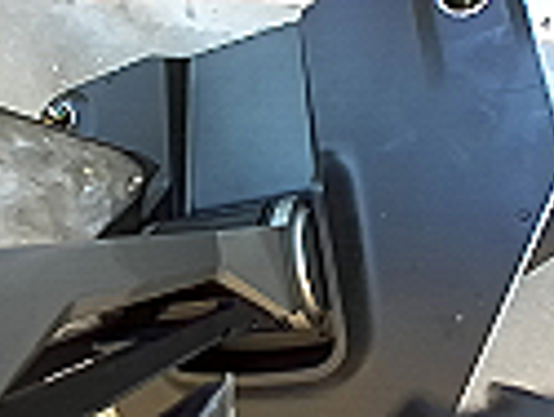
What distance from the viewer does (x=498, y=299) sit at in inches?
13.23

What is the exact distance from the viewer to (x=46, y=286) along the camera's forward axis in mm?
163

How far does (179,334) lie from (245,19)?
695 mm

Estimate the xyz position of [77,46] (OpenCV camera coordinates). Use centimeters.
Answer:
(-44.0, -36.0, 92.0)

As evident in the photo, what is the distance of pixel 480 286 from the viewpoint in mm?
343

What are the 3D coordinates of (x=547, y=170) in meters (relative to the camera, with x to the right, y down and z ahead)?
(0.239, -0.033, 0.337)

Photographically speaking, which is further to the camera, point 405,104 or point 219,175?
point 219,175

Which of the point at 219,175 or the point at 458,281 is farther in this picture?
the point at 219,175

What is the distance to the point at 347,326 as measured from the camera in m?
0.374

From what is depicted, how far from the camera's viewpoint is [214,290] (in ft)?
0.919

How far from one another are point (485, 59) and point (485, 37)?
0.022 m

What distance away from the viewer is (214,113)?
0.523 meters

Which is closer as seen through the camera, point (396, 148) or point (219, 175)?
point (396, 148)

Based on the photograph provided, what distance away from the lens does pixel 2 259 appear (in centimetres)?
15.1

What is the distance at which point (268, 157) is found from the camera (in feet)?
1.530

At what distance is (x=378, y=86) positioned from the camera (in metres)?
0.406

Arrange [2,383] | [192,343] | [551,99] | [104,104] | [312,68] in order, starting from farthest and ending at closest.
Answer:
[104,104] > [312,68] > [551,99] > [192,343] > [2,383]

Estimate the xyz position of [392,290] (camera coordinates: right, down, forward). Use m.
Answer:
(0.108, 0.077, 0.366)

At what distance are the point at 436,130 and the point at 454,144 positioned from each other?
0.070 feet

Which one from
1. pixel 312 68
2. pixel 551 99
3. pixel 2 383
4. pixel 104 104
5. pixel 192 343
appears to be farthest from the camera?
pixel 104 104

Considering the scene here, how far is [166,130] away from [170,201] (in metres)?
0.098

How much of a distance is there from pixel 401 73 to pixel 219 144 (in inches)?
9.21

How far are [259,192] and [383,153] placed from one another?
0.149 metres
